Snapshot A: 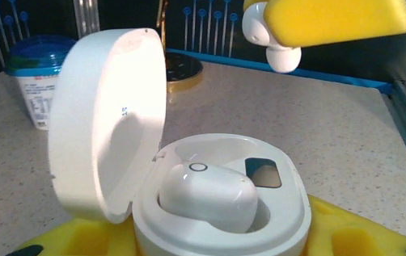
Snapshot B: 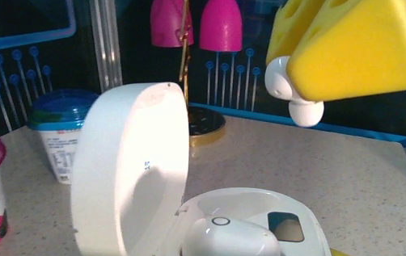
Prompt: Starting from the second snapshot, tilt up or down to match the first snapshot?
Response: down

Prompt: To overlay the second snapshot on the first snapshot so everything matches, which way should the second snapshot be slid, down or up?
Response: up

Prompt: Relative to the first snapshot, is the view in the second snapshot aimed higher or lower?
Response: higher

